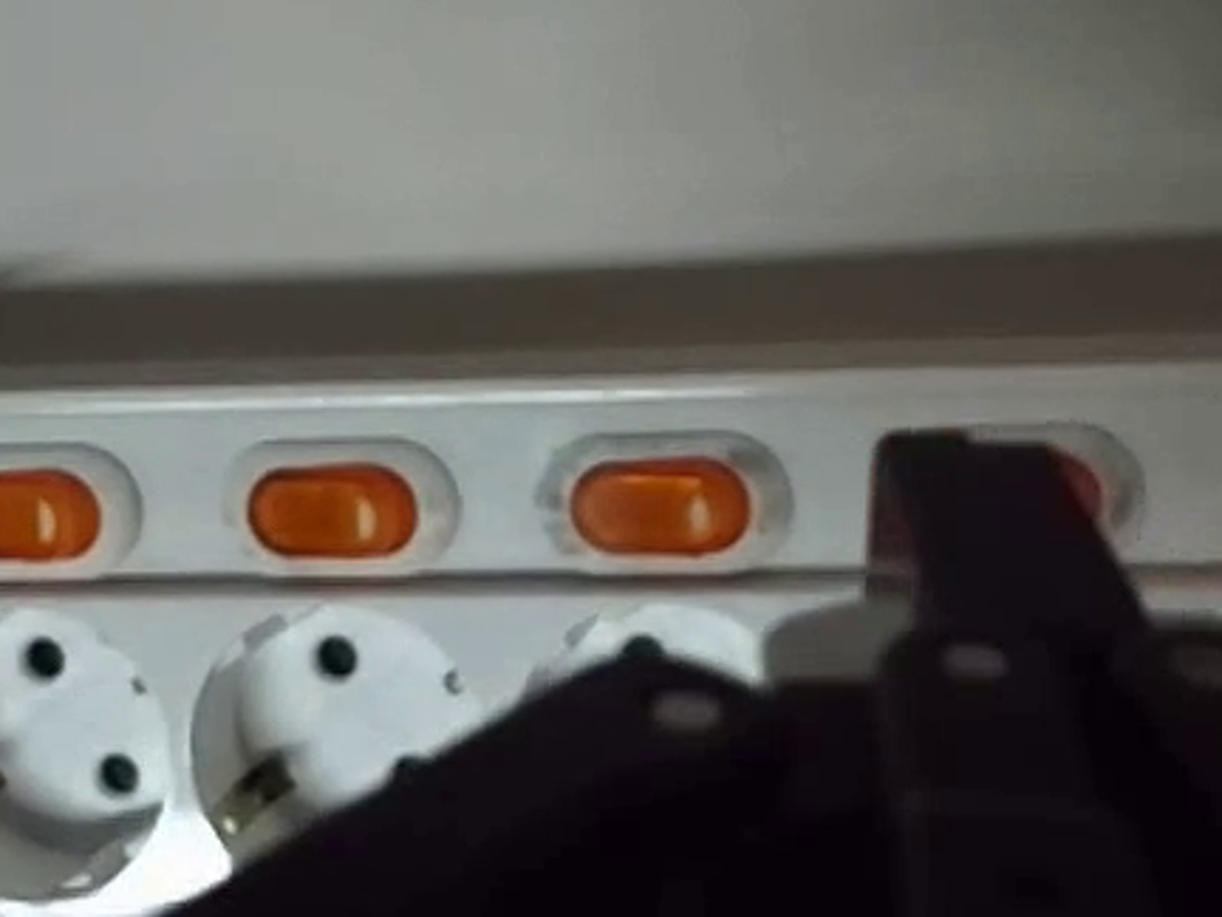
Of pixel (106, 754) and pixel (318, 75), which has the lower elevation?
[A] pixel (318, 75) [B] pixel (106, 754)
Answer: A
